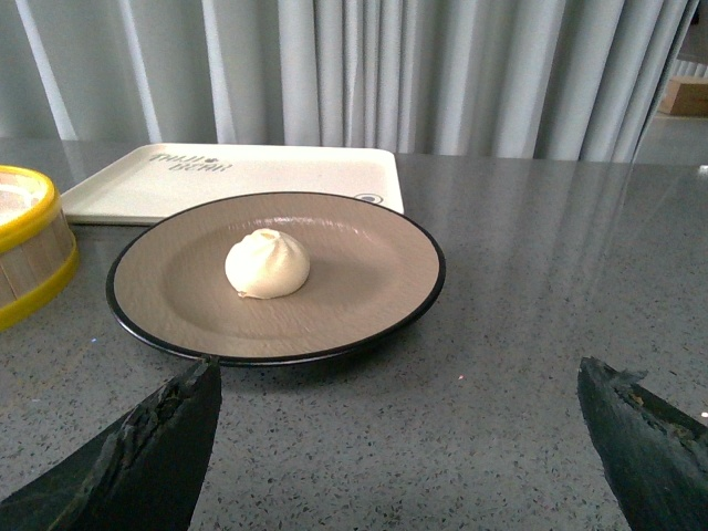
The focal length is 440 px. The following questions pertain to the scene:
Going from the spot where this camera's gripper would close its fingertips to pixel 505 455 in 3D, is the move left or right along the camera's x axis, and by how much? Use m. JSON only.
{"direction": "right", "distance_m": 0.069}

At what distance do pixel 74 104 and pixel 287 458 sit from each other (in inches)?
29.12

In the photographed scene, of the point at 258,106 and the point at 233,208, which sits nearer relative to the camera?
the point at 233,208

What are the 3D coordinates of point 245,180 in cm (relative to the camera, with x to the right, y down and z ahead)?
(-14.1, -11.6, 56.9)

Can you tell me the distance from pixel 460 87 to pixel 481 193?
19.6cm

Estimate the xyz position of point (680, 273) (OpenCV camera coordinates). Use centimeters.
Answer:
(29.1, 0.3, 38.9)

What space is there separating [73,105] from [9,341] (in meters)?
0.563

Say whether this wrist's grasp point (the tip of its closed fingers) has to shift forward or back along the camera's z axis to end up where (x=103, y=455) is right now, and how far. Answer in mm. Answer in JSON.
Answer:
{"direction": "back", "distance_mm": 30}

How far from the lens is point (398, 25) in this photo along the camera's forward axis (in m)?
0.602

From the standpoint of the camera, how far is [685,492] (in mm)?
71

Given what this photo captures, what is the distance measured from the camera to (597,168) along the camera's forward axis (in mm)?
650

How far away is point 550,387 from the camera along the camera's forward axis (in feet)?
0.868

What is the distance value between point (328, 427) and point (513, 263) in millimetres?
246

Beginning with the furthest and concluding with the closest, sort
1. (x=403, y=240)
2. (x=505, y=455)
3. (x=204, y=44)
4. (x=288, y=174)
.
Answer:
(x=204, y=44), (x=288, y=174), (x=403, y=240), (x=505, y=455)

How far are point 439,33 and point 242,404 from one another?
1.977 ft

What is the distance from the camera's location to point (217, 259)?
33.5 cm

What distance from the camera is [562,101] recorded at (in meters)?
0.677

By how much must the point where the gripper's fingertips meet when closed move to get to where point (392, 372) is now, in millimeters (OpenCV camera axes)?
(15, 40, 173)

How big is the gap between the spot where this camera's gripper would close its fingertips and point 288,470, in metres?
0.141

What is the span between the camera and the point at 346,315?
0.280 meters

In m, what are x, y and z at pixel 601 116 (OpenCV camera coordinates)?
(0.378, -0.237, 0.670)

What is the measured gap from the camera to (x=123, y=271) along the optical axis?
0.280 metres

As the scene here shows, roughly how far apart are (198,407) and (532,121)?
2.354 ft

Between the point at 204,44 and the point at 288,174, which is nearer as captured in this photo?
the point at 288,174

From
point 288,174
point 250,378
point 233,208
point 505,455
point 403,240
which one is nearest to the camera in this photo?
point 505,455

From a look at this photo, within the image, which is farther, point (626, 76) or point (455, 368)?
point (626, 76)

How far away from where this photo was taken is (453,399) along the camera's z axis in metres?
0.254
